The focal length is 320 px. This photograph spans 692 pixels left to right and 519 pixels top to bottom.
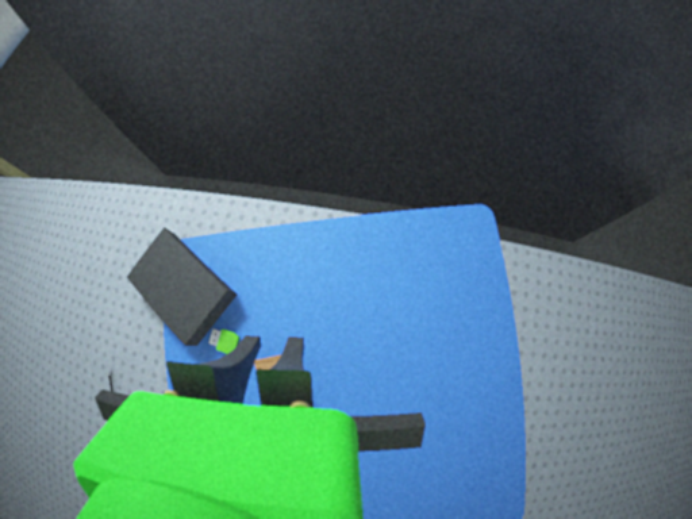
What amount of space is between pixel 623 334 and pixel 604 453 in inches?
5.60

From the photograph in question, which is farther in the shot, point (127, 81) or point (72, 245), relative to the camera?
point (127, 81)

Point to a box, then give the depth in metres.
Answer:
(180,288), 0.260 metres

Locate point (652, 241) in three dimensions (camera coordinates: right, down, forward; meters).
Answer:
(1.490, -0.089, 1.050)

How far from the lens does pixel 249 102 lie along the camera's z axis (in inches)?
26.15

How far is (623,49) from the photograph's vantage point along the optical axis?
29.3 centimetres

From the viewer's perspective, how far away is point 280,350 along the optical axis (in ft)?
0.895

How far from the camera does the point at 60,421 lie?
0.811 feet

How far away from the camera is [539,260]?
0.290 metres

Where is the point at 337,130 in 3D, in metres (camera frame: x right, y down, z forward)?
(-0.021, -0.313, 0.735)

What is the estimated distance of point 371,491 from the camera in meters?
0.239

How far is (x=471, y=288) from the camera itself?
0.932 feet

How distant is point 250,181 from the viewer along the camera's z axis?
110.4 cm

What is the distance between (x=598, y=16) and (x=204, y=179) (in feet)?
4.134

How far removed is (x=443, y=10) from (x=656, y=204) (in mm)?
1653

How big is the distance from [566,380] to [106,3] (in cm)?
92.5

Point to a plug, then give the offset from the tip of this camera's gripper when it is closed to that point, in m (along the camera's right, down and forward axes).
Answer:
[225, 339], offset (-0.080, 0.039, 0.142)

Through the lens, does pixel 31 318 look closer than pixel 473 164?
Yes
